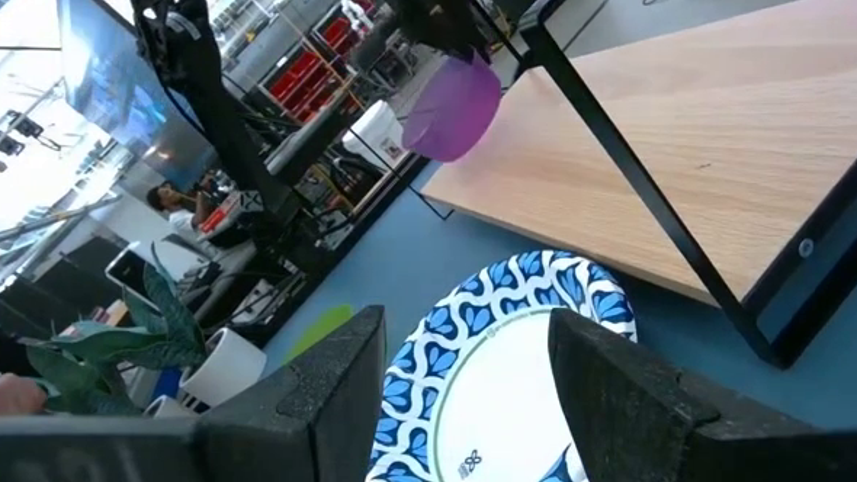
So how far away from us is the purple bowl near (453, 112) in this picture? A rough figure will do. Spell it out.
Forty-six centimetres
